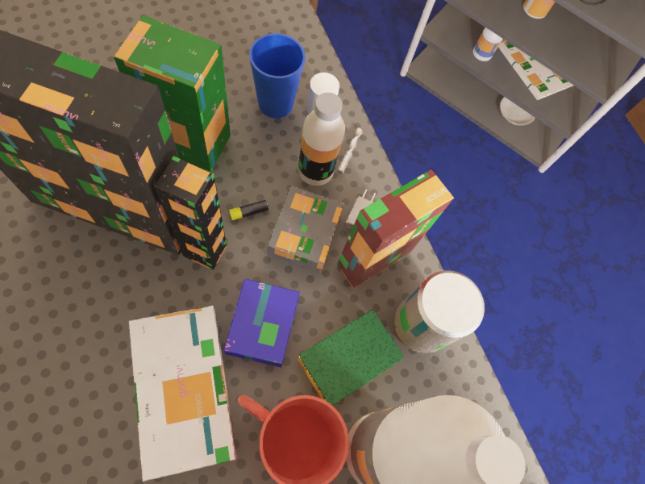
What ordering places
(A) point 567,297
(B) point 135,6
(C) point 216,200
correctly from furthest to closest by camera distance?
(A) point 567,297 → (B) point 135,6 → (C) point 216,200

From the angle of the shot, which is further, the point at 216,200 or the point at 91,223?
the point at 91,223

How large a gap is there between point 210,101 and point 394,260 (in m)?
0.298

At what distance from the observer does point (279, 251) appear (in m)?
0.628

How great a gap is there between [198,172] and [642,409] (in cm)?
147.9

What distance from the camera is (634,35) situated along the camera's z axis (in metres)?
1.200

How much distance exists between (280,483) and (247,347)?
164 millimetres

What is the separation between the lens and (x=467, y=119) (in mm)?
1709

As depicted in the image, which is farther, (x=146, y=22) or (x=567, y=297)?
(x=567, y=297)

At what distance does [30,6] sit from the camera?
0.754 metres

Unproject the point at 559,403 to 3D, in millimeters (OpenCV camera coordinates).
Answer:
(650, 444, 1394)

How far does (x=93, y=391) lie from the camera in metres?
0.573

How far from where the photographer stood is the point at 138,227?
0.590 meters

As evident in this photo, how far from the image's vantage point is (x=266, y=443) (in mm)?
570

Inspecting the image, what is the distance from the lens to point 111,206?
555 mm

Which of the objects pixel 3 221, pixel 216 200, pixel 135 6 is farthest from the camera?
pixel 135 6

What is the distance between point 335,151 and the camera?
0.628 metres

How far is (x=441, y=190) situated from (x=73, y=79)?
1.150ft

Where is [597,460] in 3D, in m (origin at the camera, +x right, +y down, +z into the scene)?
(0.731, 0.580, 1.350)

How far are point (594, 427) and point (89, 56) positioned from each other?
58.13 inches

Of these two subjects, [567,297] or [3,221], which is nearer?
[3,221]

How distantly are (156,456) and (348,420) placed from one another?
213 mm

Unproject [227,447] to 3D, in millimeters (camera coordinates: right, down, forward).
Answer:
(-100, 216, 534)
